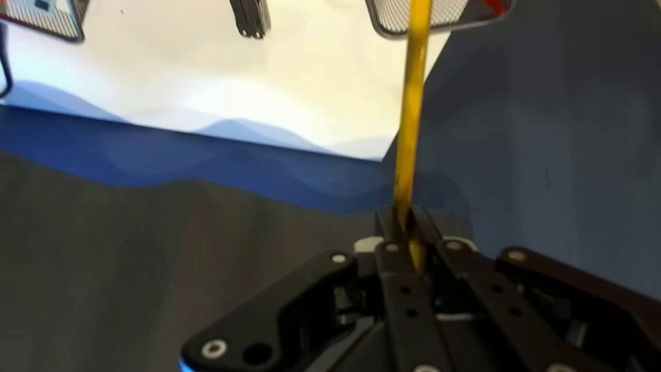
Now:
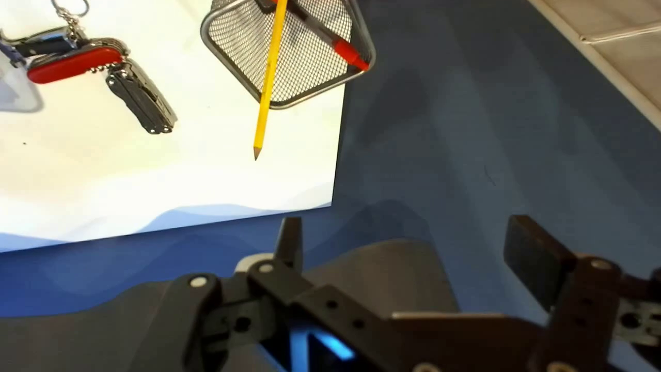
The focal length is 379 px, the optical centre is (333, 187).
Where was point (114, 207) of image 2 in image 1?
[181, 101]
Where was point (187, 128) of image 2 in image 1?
[277, 41]
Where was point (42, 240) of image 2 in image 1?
[106, 113]
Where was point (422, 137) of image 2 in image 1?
[492, 121]
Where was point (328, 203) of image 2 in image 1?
[379, 159]
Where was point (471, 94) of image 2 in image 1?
[557, 92]
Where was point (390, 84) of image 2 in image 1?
[475, 58]
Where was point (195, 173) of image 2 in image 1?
[267, 90]
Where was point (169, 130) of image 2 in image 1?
[260, 37]
